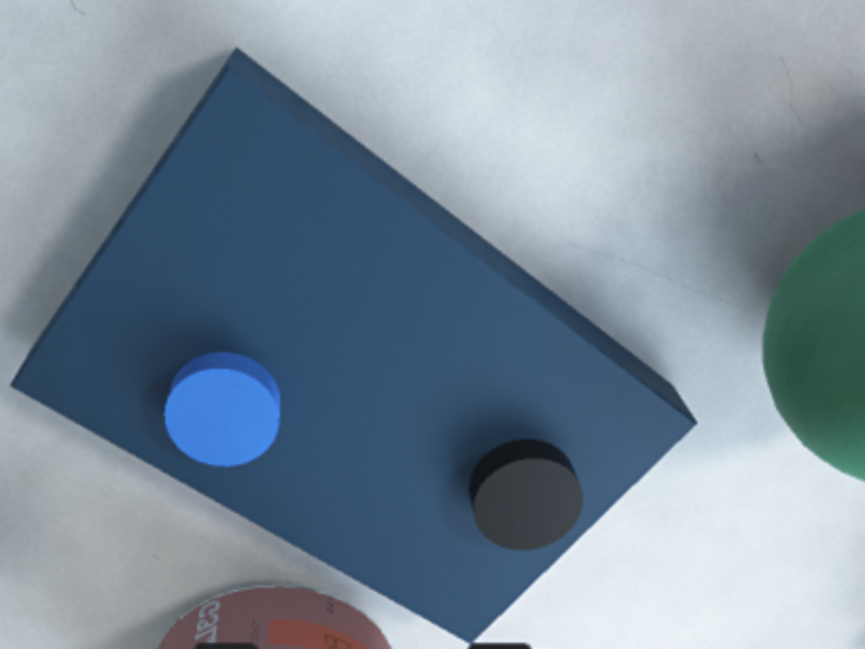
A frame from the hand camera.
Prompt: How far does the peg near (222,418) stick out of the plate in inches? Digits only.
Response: 0.3

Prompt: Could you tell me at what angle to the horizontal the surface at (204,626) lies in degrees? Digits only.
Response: 90

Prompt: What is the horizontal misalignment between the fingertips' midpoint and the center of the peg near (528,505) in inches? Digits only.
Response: 2.0

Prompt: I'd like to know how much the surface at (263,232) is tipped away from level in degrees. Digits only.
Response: 0

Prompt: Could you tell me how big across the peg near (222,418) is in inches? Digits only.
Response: 0.9

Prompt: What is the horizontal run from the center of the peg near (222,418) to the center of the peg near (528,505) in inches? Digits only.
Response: 2.7

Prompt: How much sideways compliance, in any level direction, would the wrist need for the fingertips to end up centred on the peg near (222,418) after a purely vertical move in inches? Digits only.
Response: 1.1

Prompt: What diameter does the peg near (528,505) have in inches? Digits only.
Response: 1.0

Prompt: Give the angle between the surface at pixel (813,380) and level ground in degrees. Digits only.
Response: 65

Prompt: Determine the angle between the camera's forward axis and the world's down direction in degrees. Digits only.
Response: 25

